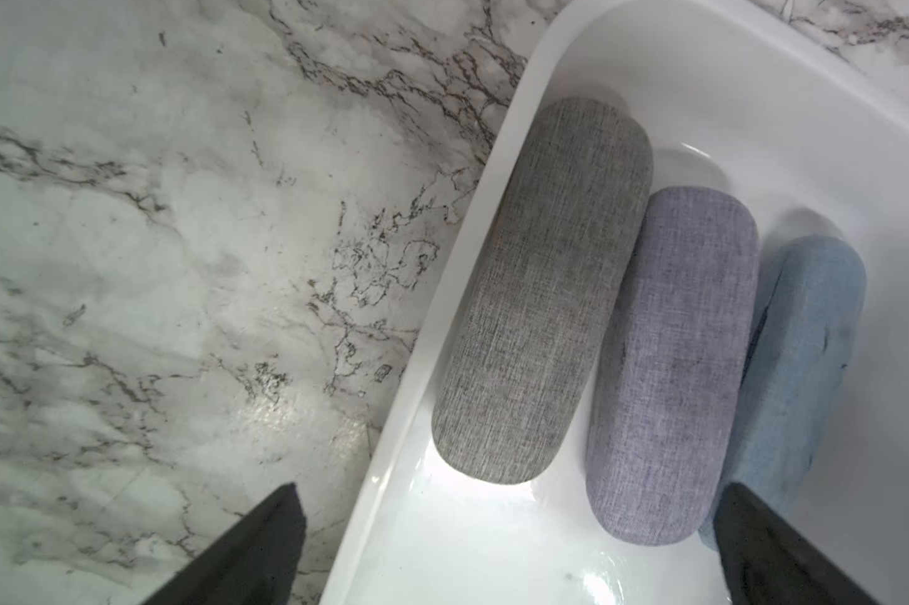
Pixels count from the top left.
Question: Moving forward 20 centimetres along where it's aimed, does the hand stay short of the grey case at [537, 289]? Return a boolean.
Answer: False

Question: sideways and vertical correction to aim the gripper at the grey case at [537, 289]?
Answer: Right 1.6 centimetres, up 0.5 centimetres

